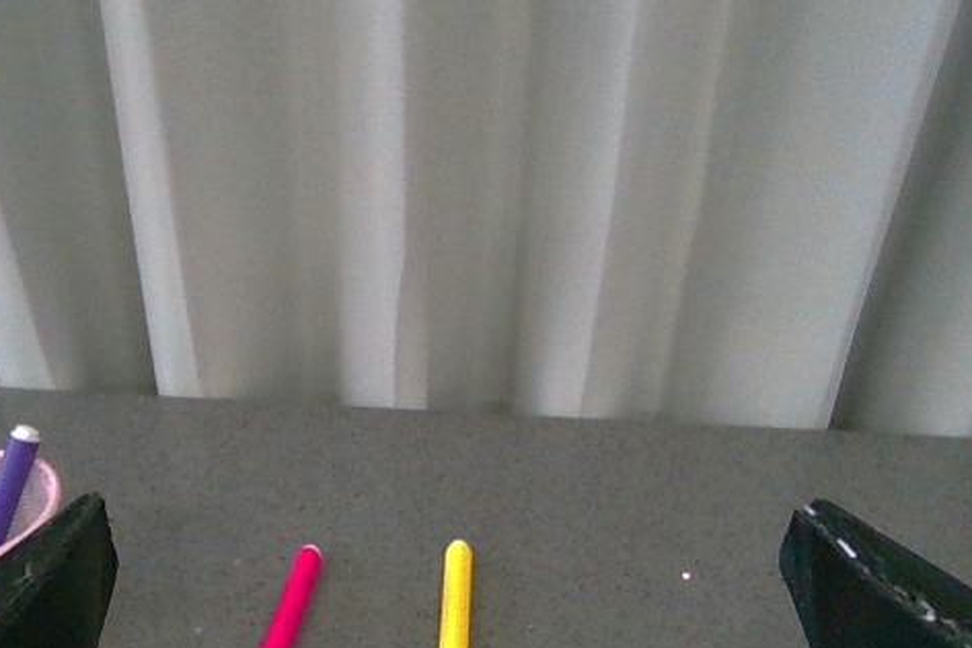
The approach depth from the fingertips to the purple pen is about 235 mm.
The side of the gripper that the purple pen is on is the left.
